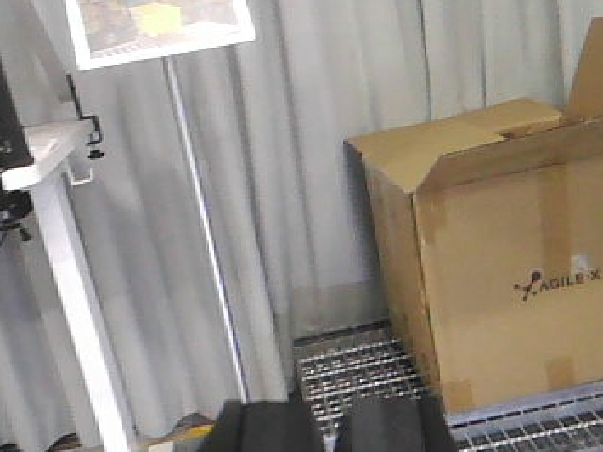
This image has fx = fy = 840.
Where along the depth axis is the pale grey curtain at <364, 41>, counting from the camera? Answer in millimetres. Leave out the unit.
2020
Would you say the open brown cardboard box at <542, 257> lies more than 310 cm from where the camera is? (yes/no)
no
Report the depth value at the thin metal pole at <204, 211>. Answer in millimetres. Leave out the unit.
1537
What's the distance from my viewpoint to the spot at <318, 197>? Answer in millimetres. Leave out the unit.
2114
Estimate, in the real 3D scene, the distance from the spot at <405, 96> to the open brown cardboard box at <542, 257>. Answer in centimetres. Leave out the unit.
69.8
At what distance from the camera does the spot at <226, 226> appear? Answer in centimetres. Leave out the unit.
198.3
